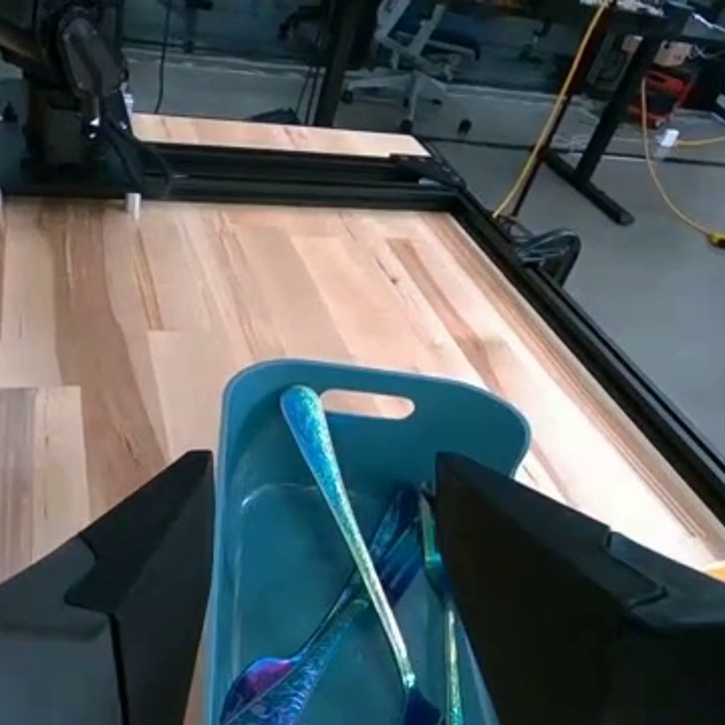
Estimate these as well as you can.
the blue bin near (480, 436) L-R distance from jaws (m): right by 0.09
